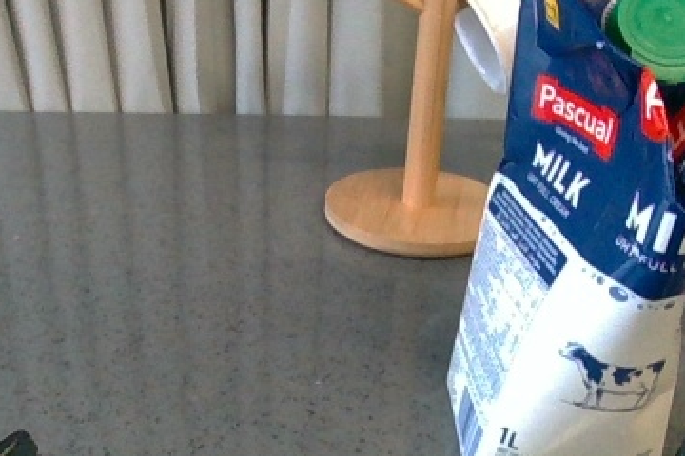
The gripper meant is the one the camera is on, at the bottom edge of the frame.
> How much more forward travel do the fingers need to be level with the milk carton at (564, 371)?
129 mm
> Could you work out how far sideways the hand must move to line up with the milk carton?
right: 88 mm
